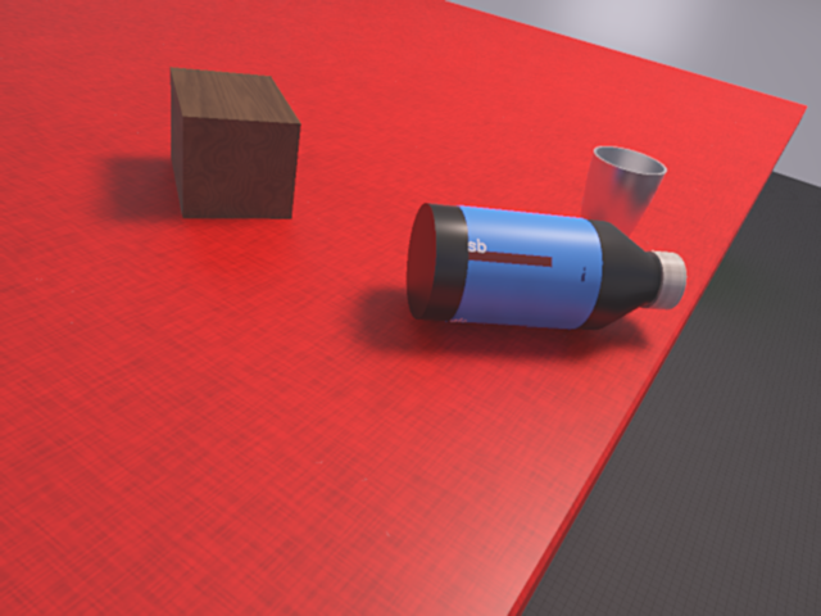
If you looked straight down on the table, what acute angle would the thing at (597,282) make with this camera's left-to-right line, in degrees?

10

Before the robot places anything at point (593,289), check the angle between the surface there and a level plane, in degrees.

75

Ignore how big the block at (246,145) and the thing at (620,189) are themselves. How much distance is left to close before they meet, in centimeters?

18.0

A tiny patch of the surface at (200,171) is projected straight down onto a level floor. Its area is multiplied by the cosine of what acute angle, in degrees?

90

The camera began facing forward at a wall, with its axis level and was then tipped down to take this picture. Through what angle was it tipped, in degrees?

32

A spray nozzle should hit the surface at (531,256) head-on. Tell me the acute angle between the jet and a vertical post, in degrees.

48

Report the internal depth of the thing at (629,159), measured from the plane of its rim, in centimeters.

5.4

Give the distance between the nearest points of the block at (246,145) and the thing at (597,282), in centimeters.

8.3

